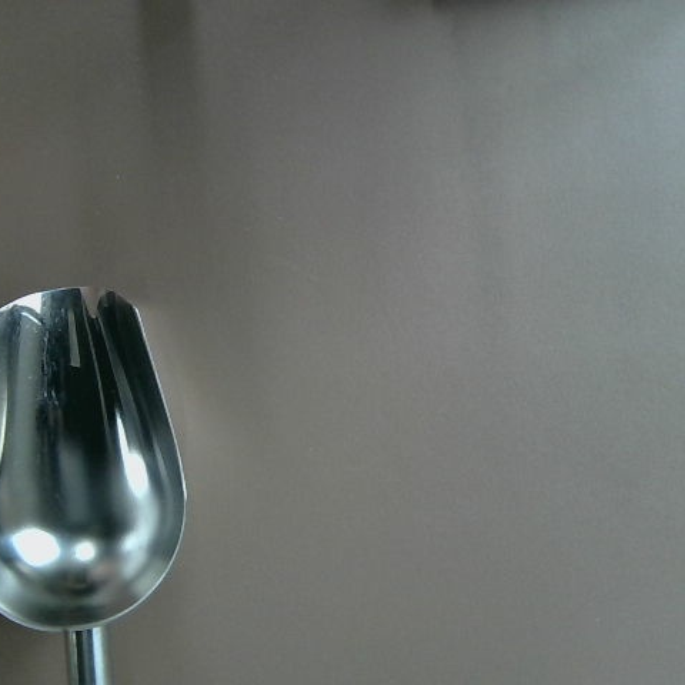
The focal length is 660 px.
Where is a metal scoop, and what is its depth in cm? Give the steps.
Pixel: (70, 500)
Edge pixels: (58, 629), (92, 288)
Size in the image = sqrt((92 - 58)**2 + (629 - 288)**2) = 343 px
Actual size ~ 15.2 cm
Distance = focal length * actual size / size in the image = 660 * 15.2 / 343 = 29.2 cm
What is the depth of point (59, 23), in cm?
31.0
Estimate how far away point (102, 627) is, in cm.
30.2
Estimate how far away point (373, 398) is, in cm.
32.7
